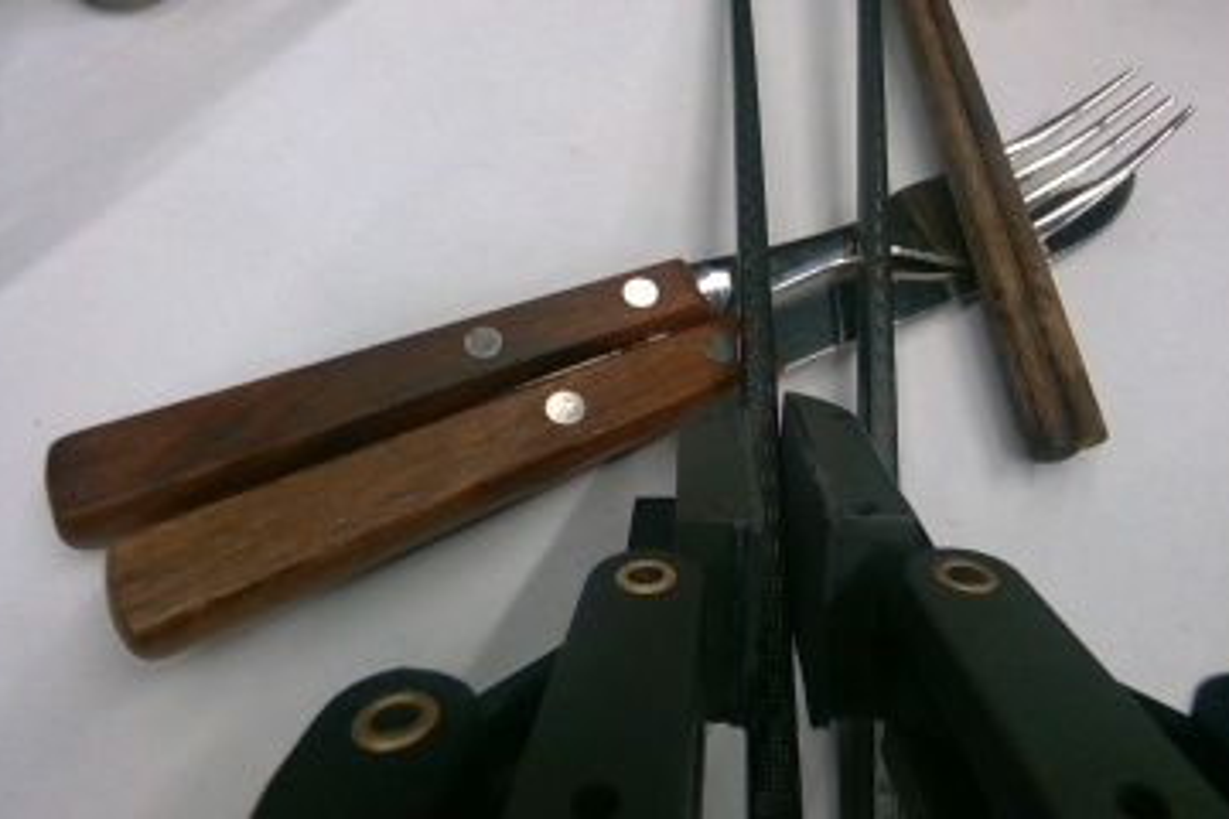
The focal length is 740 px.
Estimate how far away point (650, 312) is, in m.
0.122
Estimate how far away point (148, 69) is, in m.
0.148
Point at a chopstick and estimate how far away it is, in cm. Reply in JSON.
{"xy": [1056, 411], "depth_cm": 12.2}
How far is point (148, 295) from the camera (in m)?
0.125
